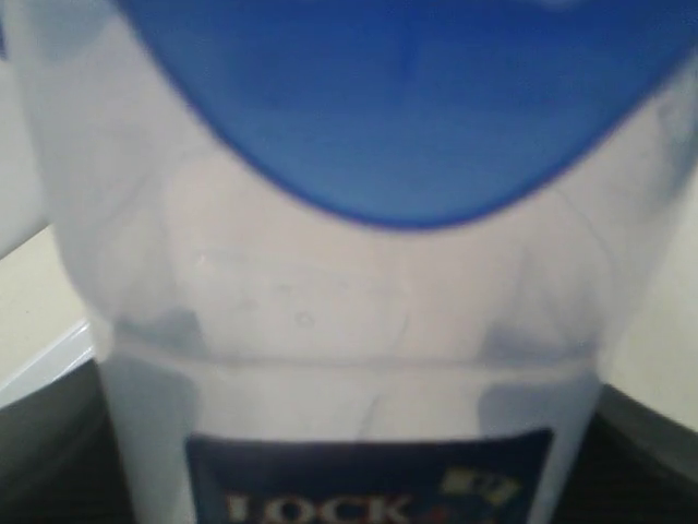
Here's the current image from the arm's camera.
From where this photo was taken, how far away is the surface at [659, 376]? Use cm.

28.6 cm.

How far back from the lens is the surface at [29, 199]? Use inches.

19.1 in.

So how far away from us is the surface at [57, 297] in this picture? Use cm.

38.6 cm.

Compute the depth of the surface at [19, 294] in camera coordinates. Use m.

0.392 m.

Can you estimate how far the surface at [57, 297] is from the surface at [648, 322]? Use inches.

15.4 in.

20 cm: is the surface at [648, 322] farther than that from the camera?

Yes.

